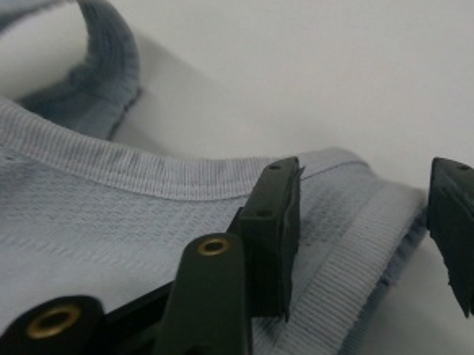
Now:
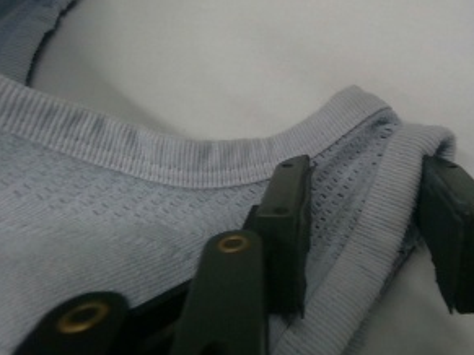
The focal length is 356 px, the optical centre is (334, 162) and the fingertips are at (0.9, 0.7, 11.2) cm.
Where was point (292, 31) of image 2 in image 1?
[300, 116]
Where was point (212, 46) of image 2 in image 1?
[237, 131]
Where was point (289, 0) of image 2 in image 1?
[297, 93]
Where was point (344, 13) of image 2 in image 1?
[342, 100]
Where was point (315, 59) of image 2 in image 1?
[319, 136]
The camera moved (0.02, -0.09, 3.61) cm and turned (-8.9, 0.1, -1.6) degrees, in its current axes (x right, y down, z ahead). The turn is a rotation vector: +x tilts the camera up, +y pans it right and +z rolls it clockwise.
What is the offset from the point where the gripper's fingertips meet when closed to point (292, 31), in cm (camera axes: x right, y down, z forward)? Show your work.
Same point in image 1: (300, 116)
Lens distortion: small
Without the rotation = (300, 116) rotated by (8.9, -0.1, 1.6) degrees = (300, 57)
Parallax in y = 57 - 31 = 26 px
Pixels from centre = 57 - 162 = -105 px
Depth = (focal length * move down - pixels from centre * move ahead) / parallax = (356 * (-0.09) - (-105) * 3.61) / 26 = (-32.04 - (-379.05)) / 26 = 347.01 / 26 = 13.3 cm
Right of the camera = (x - centre x) * depth / focal length = (292 - 334) * 13.3 / 356 = -1.6 cm
Down from the camera = (y - centre y) * depth / focal length = (31 - 162) * 13.3 / 356 = -4.9 cm
Offset = (right, down, depth) - fingertips = (-1.6, -4.9, 13.3) - (0.9, 0.7, 11.2) = (-2.5, -5.6, 2.1) cm
Would the fingertips close on that exact spot? no
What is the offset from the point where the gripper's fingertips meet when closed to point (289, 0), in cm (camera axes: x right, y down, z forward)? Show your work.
Same point in image 1: (297, 93)
Lens distortion: small
Without the rotation = (297, 93) rotated by (8.9, -0.1, 1.6) degrees = (298, 32)
Parallax in y = 32 - 0 = 32 px
Pixels from centre = 32 - 162 = -130 px
Depth = (focal length * move down - pixels from centre * move ahead) / parallax = (356 * (-0.09) - (-130) * 3.61) / 32 = (-32.04 - (-469.3)) / 32 = 437.26 / 32 = 13.7 cm
Right of the camera = (x - centre x) * depth / focal length = (289 - 334) * 13.7 / 356 = -1.7 cm
Down from the camera = (y - centre y) * depth / focal length = (0 - 162) * 13.7 / 356 = -6.2 cm
Offset = (right, down, depth) - fingertips = (-1.7, -6.2, 13.7) - (0.9, 0.7, 11.2) = (-2.6, -6.9, 2.5) cm
Would the fingertips close on that exact spot? no
